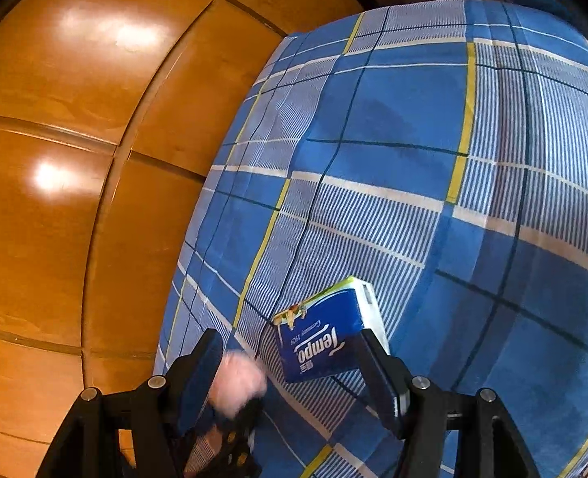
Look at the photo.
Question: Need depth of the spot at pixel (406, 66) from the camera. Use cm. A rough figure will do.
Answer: 17 cm.

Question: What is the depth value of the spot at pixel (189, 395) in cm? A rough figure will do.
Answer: 7 cm.

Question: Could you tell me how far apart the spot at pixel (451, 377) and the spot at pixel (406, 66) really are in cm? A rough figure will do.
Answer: 25 cm.

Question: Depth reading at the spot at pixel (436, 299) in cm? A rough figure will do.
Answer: 12 cm.

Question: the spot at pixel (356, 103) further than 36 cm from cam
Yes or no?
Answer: No.

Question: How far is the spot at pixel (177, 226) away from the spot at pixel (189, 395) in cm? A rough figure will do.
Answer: 40 cm.

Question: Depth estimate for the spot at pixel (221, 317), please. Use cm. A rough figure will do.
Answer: 27 cm.

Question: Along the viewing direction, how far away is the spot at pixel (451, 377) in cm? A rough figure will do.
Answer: 10 cm.

